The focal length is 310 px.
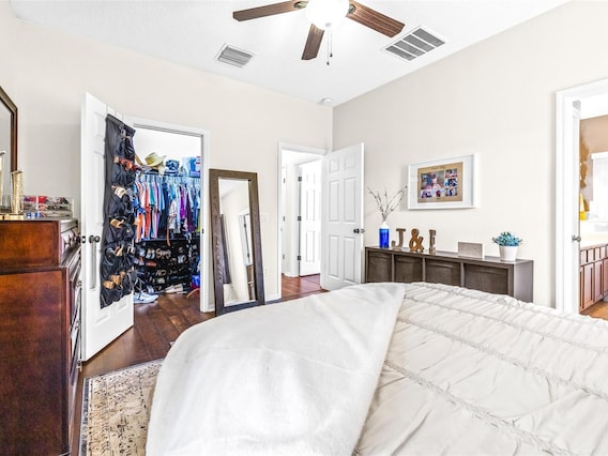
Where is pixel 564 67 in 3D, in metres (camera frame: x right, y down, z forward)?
(2.08, -1.28, 2.54)

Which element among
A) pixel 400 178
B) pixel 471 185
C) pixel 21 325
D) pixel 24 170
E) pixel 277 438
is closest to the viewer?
pixel 277 438

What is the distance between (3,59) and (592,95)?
4487mm

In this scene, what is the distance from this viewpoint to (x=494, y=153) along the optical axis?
116 inches

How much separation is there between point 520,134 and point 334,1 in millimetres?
2046

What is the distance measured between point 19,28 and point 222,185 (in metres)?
2.18

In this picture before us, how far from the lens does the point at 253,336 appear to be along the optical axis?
0.89 m

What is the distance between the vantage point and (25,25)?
8.27 feet

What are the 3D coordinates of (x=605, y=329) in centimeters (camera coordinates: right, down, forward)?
(112, 38, 120)

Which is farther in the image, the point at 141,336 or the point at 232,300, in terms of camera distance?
the point at 232,300

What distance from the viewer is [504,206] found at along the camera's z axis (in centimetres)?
289

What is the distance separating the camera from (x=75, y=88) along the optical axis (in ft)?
9.05

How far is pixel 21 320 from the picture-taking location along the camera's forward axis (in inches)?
49.3

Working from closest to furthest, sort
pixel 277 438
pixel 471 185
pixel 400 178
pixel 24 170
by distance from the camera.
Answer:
pixel 277 438 → pixel 24 170 → pixel 471 185 → pixel 400 178

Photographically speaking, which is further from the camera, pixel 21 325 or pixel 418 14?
pixel 418 14

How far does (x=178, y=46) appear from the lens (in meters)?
2.96

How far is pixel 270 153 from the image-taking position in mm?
4069

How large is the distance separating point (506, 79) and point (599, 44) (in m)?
0.60

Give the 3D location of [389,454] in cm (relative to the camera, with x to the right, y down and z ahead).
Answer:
(15, 40, 55)

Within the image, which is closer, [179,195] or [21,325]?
[21,325]

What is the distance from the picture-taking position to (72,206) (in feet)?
8.26

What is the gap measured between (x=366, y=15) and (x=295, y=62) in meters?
1.40

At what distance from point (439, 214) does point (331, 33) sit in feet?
6.92
